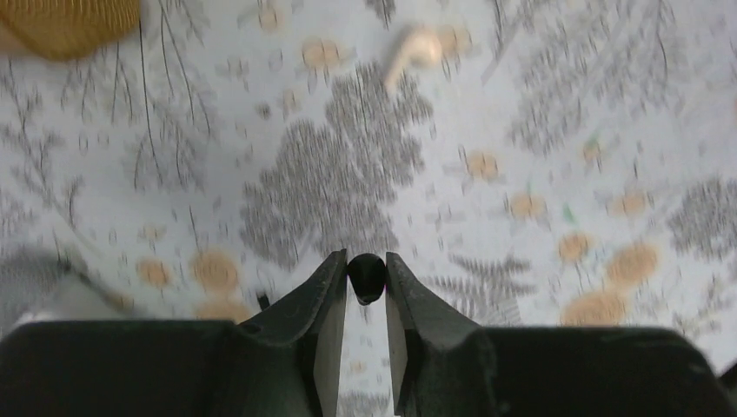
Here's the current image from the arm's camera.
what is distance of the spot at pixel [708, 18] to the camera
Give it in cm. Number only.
16.1

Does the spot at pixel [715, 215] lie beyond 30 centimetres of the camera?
no

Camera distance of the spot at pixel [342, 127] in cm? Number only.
18.5

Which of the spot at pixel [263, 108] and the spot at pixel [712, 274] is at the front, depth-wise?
spot at pixel [263, 108]

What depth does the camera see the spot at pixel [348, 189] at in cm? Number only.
20.1

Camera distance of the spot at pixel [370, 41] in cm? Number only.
16.7

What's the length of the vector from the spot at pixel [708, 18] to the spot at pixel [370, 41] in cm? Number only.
14.7

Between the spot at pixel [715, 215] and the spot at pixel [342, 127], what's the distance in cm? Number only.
21.0

